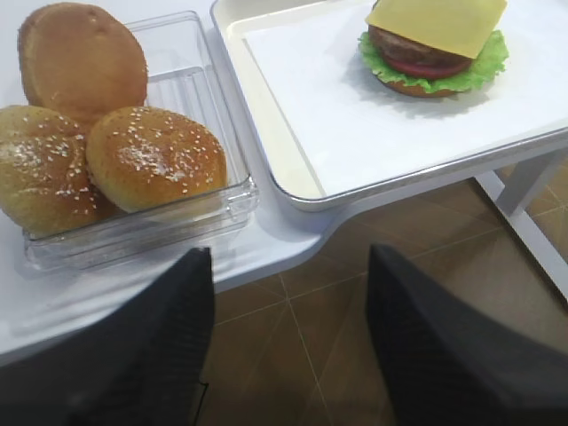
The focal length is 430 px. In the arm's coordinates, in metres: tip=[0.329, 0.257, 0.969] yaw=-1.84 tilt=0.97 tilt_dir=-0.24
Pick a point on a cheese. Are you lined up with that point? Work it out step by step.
Cheese: pixel (456, 27)
Where the gripper would land if lowered vertically: (294, 391)
Gap right in the picture ≈ 0.130 m
Gap up in the picture ≈ 0.250 m
Picture right, in the arm's axes = (cos(yaw), sin(yaw)) = (cos(-1.84), sin(-1.84)) = (-0.266, -0.964)
Picture up, in the arm's axes = (-sin(yaw), cos(yaw)) = (0.964, -0.266)
Move = gap right × picture right + gap up × picture up = 0.130 × (-0.266, -0.964) + 0.250 × (0.964, -0.266) = (0.206, -0.192) m
Goal = tip + move = (0.329, 0.257) + (0.206, -0.192) = (0.535, 0.065) m
Length of the move = √(0.206² + (-0.192)²) = 0.282 m
Lined up (within 0.02 m)? 0.282 ≥ 0.02, so no
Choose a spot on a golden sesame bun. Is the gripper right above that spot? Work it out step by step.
Golden sesame bun: pixel (48, 195)
Where the gripper would land if lowered vertically: (294, 391)
Gap right in the picture ≈ -0.134 m
Gap up in the picture ≈ 0.092 m
Picture right, in the arm's axes = (cos(yaw), sin(yaw)) = (cos(-1.84), sin(-1.84)) = (-0.266, -0.964)
Picture up, in the arm's axes = (-sin(yaw), cos(yaw)) = (0.964, -0.266)
Move = gap right × picture right + gap up × picture up = -0.134 × (-0.266, -0.964) + 0.092 × (0.964, -0.266) = (0.124, 0.105) m
Goal = tip + move = (0.329, 0.257) + (0.124, 0.105) = (0.453, 0.362) m
Length of the move = √(0.124² + 0.105²) = 0.162 m
Lined up (within 0.02 m)? 0.162 ≥ 0.02, so no
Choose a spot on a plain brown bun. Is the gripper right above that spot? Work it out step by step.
Plain brown bun: pixel (82, 59)
Where the gripper would land if lowered vertically: (294, 391)
Gap right in the picture ≈ -0.147 m
Gap up in the picture ≈ 0.210 m
Picture right, in the arm's axes = (cos(yaw), sin(yaw)) = (cos(-1.84), sin(-1.84)) = (-0.266, -0.964)
Picture up, in the arm's axes = (-sin(yaw), cos(yaw)) = (0.964, -0.266)
Move = gap right × picture right + gap up × picture up = -0.147 × (-0.266, -0.964) + 0.210 × (0.964, -0.266) = (0.242, 0.086) m
Goal = tip + move = (0.329, 0.257) + (0.242, 0.086) = (0.571, 0.343) m
Length of the move = √(0.242² + 0.086²) = 0.257 m
Lined up (within 0.02 m)? 0.257 ≥ 0.02, so no
